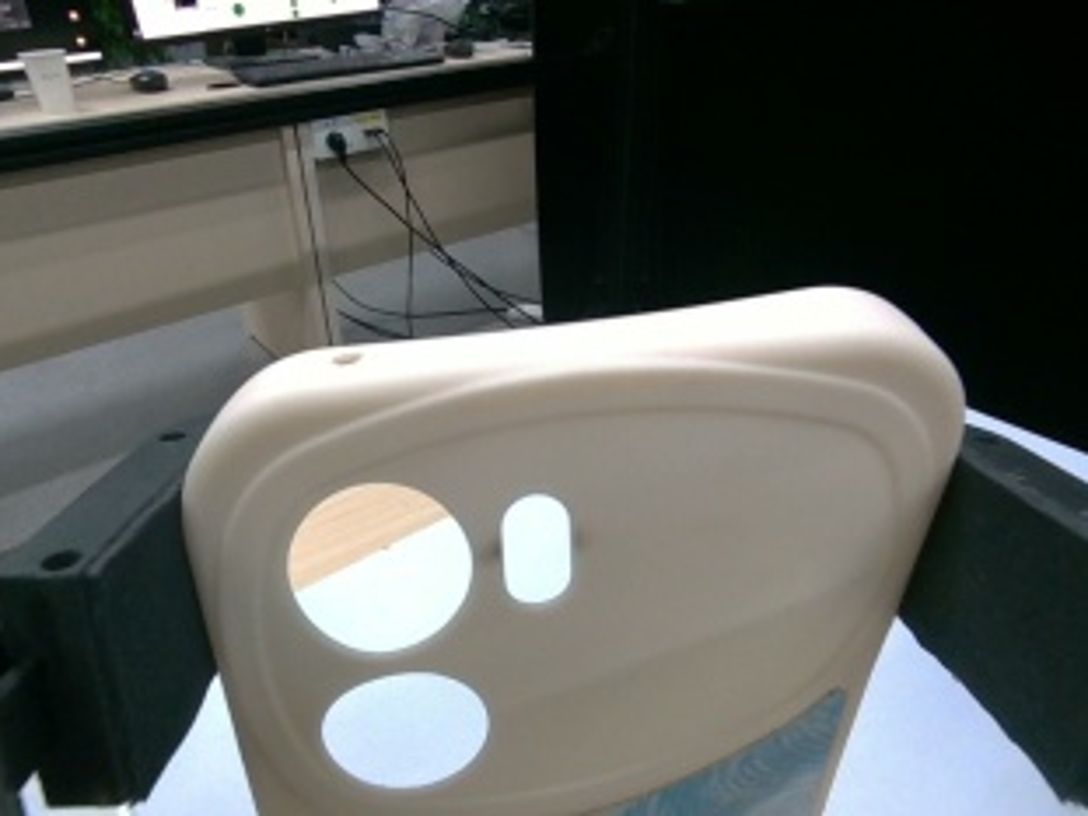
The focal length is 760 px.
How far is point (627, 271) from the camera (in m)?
1.492
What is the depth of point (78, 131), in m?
0.938
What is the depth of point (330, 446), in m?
0.071
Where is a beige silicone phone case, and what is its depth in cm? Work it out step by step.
Pixel: (732, 432)
Edge pixels: (194, 558), (918, 548)
Apparent size = √((918 - 194)² + (558 - 548)²) = 724 px
Physical size ≈ 7.9 cm
Depth = focal length × physical size / apparent size = 760 × 7.9 / 724 = 8.3 cm
